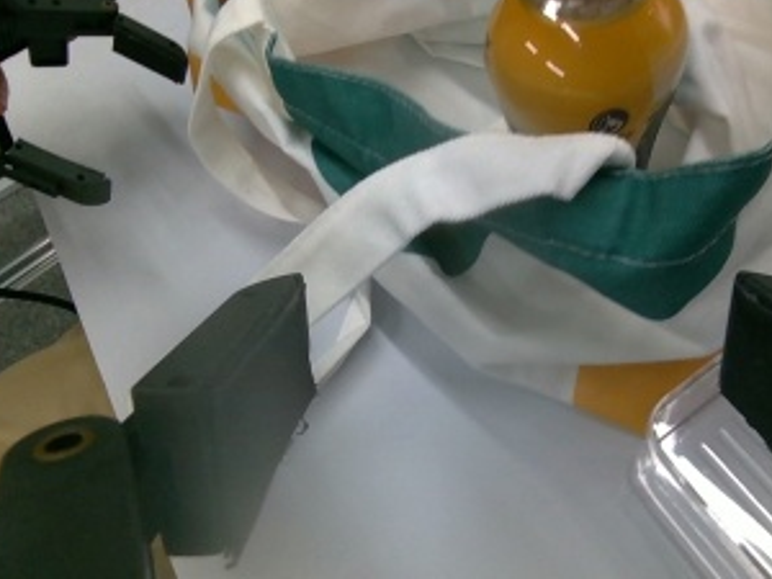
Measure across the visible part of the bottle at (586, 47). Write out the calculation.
Physical size ≈ 5.4 cm
Endpoints: (493, 20), (678, 74)
Size in the image = √((678 - 493)² + (74 - 20)²) = 193 px
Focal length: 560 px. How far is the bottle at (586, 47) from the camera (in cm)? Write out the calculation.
Depth = focal length × physical size / size in the image = 560 × 5.4 / 193 = 15.7 cm
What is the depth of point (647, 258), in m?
0.139
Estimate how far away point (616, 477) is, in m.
0.220
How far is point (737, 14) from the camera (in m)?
0.230
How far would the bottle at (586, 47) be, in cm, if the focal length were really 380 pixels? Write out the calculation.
Depth = focal length × physical size / size in the image = 380 × 5.4 / 193 = 10.6 cm
